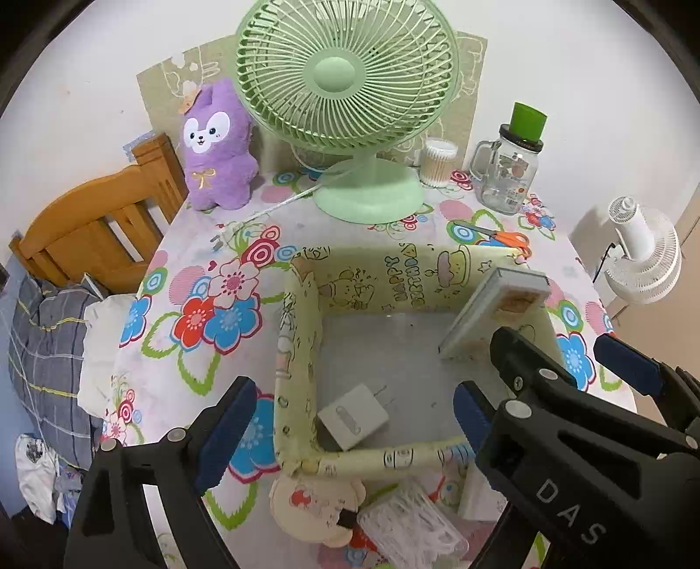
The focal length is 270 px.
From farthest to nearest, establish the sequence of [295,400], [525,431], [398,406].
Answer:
[398,406] → [295,400] → [525,431]

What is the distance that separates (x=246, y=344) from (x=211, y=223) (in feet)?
0.78

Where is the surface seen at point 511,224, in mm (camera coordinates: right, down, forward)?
(255, -132, 367)

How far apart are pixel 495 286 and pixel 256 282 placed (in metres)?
0.26

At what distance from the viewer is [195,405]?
22.7 centimetres

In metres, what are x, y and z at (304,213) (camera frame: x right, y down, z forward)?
(-0.071, -0.135, 0.374)

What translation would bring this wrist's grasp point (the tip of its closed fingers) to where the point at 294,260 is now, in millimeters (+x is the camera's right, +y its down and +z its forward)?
(-43, -68, 63)

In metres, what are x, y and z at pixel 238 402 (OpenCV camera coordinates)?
(-0.044, 0.037, 0.093)

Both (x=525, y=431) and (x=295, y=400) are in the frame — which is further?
(x=295, y=400)

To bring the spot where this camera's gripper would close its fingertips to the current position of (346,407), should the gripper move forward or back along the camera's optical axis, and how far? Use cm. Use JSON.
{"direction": "forward", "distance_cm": 6.9}

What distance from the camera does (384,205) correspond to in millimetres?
356

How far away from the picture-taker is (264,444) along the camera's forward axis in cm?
21.1

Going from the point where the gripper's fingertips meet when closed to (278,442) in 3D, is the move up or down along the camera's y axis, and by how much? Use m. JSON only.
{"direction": "down", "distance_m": 0.038}

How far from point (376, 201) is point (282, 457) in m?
0.33

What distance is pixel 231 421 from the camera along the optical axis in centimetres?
8.6

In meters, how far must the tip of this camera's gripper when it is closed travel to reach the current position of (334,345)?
0.12

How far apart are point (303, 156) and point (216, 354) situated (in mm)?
370

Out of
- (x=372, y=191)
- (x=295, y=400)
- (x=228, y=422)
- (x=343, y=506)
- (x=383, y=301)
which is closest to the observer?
(x=228, y=422)

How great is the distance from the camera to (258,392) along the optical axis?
23.7cm

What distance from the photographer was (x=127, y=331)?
0.27 m

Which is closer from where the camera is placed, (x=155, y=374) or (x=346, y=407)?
(x=346, y=407)

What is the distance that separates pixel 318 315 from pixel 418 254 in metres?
0.10

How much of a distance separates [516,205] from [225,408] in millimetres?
457

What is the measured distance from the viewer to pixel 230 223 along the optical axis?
1.216 feet

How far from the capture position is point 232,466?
19.7cm

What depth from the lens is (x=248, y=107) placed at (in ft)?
0.70

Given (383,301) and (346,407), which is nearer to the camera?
(346,407)
